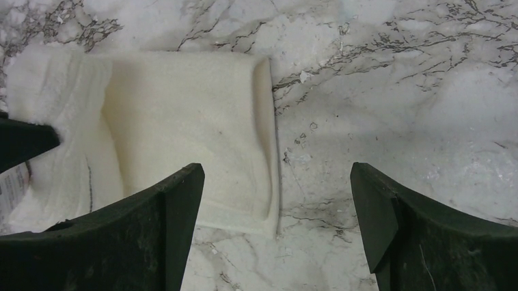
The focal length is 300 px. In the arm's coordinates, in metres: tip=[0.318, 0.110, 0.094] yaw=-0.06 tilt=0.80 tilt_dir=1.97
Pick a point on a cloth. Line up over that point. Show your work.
Cloth: pixel (58, 78)
Where the gripper would land: (325, 139)
Gap right in the image ~ -0.142 m
Gap up in the image ~ 0.046 m
Image right, in the arm's axes = (cos(yaw), sin(yaw)) = (cos(-0.06), sin(-0.06)) = (0.998, -0.060)
Image up, in the arm's axes = (-sin(yaw), cos(yaw)) = (0.060, 0.998)
Move = gap right * image right + gap up * image up = -0.142 * (0.998, -0.060) + 0.046 * (0.060, 0.998) = (-0.139, 0.054) m
New position = tip + move = (0.318, 0.110) + (-0.139, 0.054) = (0.179, 0.164) m
Length of the move = sqrt((-0.139)**2 + 0.054**2) = 0.149 m
Lined up before moving (within 0.02 m)? 0.149 >= 0.02, so no
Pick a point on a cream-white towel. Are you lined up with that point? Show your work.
Cream-white towel: pixel (189, 115)
Where the gripper would land: (325, 139)
Gap right in the image ~ -0.118 m
Gap up in the image ~ 0.014 m
Image right, in the arm's axes = (cos(yaw), sin(yaw)) = (cos(-0.06), sin(-0.06)) = (0.998, -0.060)
Image up, in the arm's axes = (-sin(yaw), cos(yaw)) = (0.060, 0.998)
Move = gap right * image right + gap up * image up = -0.118 * (0.998, -0.060) + 0.014 * (0.060, 0.998) = (-0.117, 0.021) m
New position = tip + move = (0.318, 0.110) + (-0.117, 0.021) = (0.201, 0.131) m
Length of the move = sqrt((-0.117)**2 + 0.021**2) = 0.119 m
Lined up (within 0.02 m)? 0.119 >= 0.02, so no
